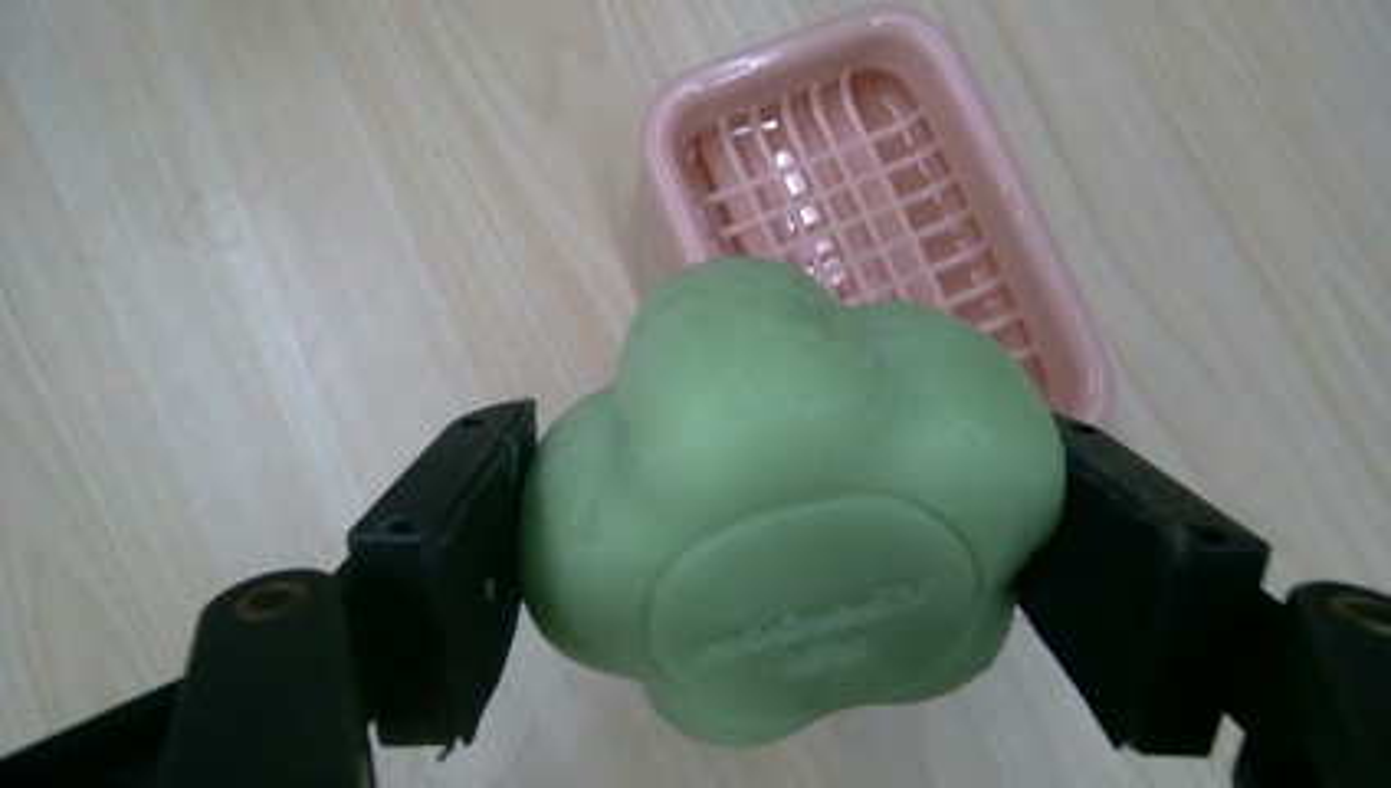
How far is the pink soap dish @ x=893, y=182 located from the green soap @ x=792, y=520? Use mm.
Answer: 144
